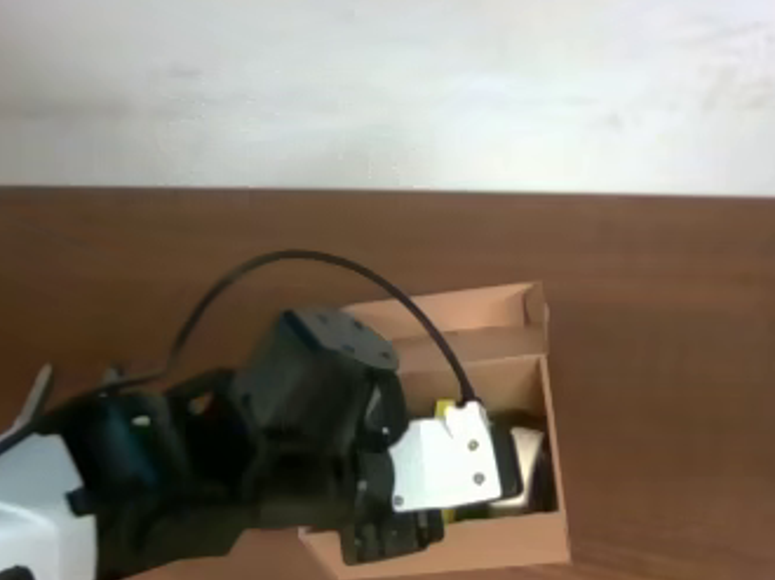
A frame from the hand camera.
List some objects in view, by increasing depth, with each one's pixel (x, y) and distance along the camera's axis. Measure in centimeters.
white object: [447, 461]; 45.5 cm
brown cardboard box: [499, 334]; 70.1 cm

